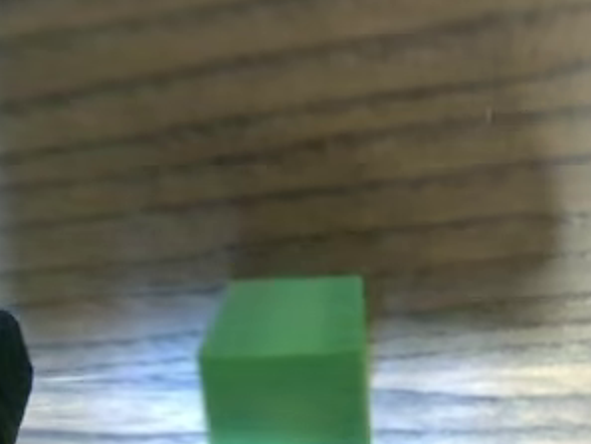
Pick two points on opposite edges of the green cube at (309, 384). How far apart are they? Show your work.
True size ≈ 2.5 cm
Endpoints: (204, 388), (367, 382)
Size in the image = √((367 − 204)² + (388 − 382)²) = 163 px
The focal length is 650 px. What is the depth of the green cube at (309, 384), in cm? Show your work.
Distance = focal length × true size ÷ size in the image = 650 × 2.5 ÷ 163 = 10.0 cm
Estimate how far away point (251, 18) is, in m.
0.117
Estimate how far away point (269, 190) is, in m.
0.124
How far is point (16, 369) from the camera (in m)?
0.097
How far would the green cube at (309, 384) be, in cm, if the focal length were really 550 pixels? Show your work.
Distance = focal length × true size ÷ size in the image = 550 × 2.5 ÷ 163 = 8.4 cm
